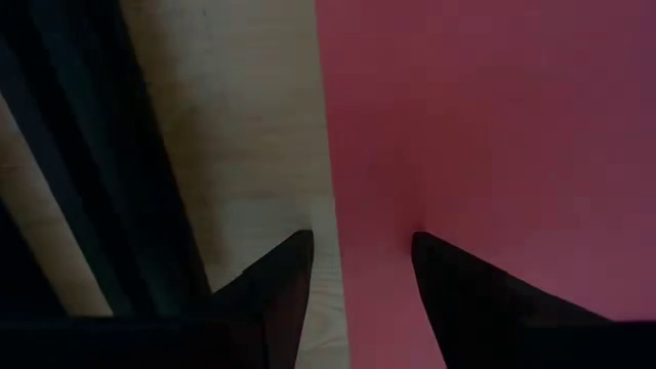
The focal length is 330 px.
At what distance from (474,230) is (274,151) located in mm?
67

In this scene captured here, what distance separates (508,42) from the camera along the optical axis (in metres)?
0.082

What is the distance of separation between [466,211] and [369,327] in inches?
2.12

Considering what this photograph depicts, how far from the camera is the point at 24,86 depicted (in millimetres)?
76

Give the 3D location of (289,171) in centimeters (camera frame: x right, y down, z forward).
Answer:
(-1.1, -0.5, 9.2)

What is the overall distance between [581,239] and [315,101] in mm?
98

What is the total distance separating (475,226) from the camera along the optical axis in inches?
4.15

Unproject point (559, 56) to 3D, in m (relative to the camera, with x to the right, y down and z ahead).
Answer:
(0.059, -0.034, 0.084)

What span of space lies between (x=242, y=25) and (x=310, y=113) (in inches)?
1.02

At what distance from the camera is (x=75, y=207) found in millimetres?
89

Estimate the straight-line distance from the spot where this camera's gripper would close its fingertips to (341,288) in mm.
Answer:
16

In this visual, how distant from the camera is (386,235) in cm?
10.1

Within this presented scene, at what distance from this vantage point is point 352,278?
0.354ft

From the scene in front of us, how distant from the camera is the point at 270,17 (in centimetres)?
7.7

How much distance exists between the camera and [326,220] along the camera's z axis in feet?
0.325

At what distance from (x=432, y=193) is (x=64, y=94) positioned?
9.9 centimetres

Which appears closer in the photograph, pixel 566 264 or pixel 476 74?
pixel 476 74

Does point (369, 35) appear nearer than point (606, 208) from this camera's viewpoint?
Yes

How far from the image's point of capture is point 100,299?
0.109 m

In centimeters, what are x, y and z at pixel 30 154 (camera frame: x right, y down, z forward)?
(-8.1, -0.9, 8.9)

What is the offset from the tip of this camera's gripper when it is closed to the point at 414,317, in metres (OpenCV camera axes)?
(0.020, 0.027, 0.008)

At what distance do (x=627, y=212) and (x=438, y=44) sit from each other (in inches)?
3.28

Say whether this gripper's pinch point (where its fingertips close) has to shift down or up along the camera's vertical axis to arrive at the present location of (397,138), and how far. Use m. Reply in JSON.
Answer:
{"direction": "up", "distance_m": 0.032}

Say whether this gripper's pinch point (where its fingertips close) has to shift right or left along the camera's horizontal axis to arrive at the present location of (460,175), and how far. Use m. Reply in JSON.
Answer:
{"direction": "right", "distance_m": 0.028}

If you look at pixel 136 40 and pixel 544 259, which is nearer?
pixel 136 40
